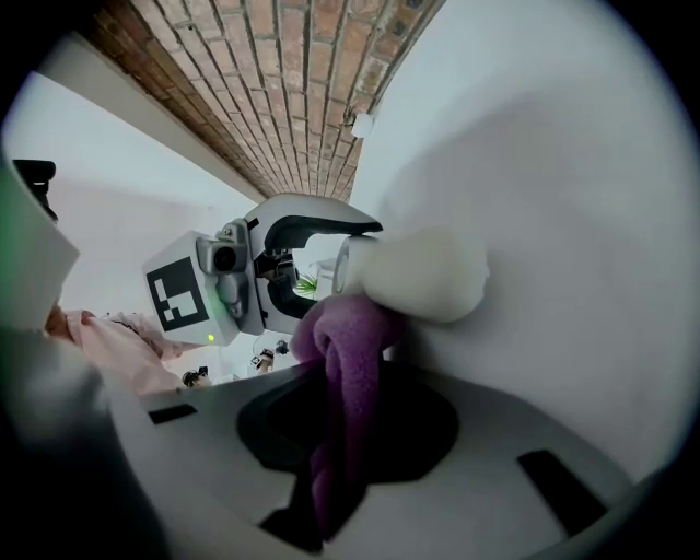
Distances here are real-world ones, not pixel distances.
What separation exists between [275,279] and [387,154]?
0.724ft

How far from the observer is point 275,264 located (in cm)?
15.4

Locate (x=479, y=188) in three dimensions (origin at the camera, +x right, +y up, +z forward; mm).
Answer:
(63, 42, 63)

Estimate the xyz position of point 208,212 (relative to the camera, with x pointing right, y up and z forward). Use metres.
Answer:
(-1.969, 0.880, 1.807)

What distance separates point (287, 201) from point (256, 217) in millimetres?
30

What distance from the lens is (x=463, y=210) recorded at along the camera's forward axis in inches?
2.88

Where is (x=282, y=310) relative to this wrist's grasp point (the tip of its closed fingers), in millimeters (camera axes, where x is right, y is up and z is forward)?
(-53, 22, 34)

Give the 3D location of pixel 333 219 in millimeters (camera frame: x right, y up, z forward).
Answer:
(-12, 42, 120)

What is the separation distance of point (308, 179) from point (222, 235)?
1.073 metres

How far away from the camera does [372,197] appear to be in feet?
0.791

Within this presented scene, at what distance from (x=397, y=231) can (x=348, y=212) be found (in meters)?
0.053

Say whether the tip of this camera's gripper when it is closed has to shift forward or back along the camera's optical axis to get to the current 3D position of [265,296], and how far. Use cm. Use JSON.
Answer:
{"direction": "forward", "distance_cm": 2.9}

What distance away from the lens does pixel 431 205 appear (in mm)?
101

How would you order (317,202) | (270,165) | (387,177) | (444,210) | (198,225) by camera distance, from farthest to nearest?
(198,225)
(270,165)
(387,177)
(317,202)
(444,210)

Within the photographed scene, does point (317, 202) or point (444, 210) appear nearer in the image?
point (444, 210)

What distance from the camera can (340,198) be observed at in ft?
4.158

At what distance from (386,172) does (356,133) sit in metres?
0.243

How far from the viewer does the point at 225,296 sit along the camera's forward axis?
0.390 feet

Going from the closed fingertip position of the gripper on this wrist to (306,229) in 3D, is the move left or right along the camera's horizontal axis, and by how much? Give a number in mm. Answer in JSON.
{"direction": "left", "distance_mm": 29}

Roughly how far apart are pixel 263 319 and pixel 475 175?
0.186 meters

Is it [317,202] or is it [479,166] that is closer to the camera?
[479,166]

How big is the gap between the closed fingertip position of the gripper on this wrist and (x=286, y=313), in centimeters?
6.2

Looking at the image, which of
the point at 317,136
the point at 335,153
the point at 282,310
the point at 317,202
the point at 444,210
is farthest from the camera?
the point at 335,153

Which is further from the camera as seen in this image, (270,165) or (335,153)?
(270,165)

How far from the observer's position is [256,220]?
0.124m

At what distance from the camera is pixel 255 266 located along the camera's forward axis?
0.132 m

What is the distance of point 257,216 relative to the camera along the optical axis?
12.2 centimetres
